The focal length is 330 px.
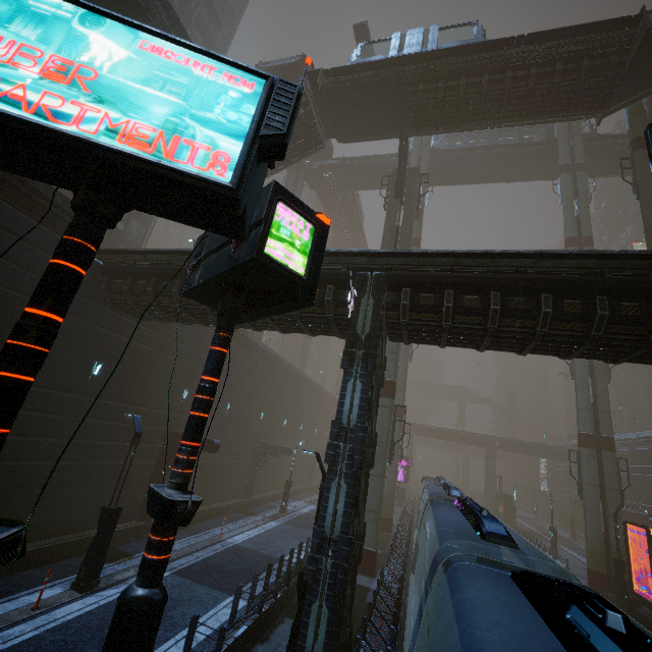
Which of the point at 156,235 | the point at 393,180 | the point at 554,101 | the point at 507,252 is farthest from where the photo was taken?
the point at 156,235

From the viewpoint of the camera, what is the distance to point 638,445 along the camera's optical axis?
129 feet

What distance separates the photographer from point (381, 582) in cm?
1400

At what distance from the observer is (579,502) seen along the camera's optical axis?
46.3m

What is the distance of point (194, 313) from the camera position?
14320 mm

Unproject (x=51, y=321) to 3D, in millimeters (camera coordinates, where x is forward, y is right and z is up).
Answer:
(2676, -2254, 38)

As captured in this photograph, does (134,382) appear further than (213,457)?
No

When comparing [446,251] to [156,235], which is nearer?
[446,251]

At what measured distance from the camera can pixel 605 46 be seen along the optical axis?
18.1 meters

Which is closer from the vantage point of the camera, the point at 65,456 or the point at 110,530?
the point at 110,530

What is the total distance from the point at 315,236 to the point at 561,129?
147 feet

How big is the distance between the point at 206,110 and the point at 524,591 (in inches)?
231

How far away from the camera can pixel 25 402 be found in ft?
42.0

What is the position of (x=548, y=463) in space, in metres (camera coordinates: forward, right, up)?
(66.00, 45.07, -27.74)

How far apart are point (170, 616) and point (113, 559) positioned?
4794 millimetres

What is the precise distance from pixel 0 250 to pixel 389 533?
95.9ft

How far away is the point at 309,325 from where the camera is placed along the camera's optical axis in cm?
1300

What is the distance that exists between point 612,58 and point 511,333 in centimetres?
1983

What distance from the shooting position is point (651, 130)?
8.11 m

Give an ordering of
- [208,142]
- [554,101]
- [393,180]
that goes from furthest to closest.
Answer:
[393,180] > [554,101] > [208,142]

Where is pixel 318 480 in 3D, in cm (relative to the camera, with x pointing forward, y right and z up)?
(5131, -120, -2429)

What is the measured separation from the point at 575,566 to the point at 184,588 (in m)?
32.3

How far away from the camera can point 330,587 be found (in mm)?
8688
